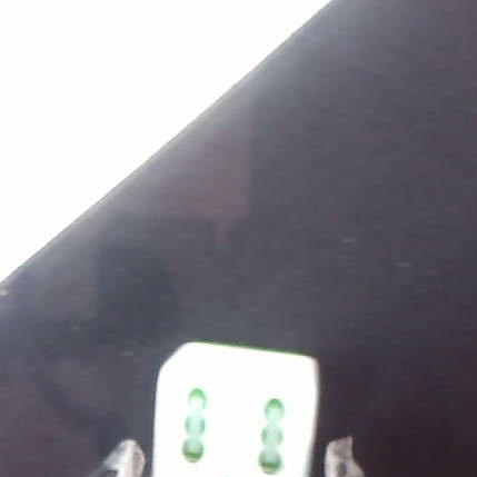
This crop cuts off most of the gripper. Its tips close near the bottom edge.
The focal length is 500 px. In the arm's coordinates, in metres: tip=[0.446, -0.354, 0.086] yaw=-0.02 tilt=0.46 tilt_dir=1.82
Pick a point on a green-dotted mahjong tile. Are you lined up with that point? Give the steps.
Green-dotted mahjong tile: pixel (236, 427)
Where the gripper would land: (240, 442)
Error right in the image ≈ -0.001 m
Error up in the image ≈ 0.003 m
Image right, in the arm's axes = (cos(yaw), sin(yaw)) = (cos(-0.02), sin(-0.02)) = (1.000, -0.020)
Image up, in the arm's axes = (-sin(yaw), cos(yaw)) = (0.020, 1.000)
Move = error right × image right + error up × image up = -0.001 × (1.000, -0.020) + 0.003 × (0.020, 1.000) = (-0.001, 0.003) m
Goal = tip + move = (0.446, -0.354) + (-0.001, 0.003) = (0.445, -0.351) m
Distance to move = √((-0.001)² + 0.003²) = 0.003 m
Lined up (within 0.02 m)? 0.003 < 0.02, so yes
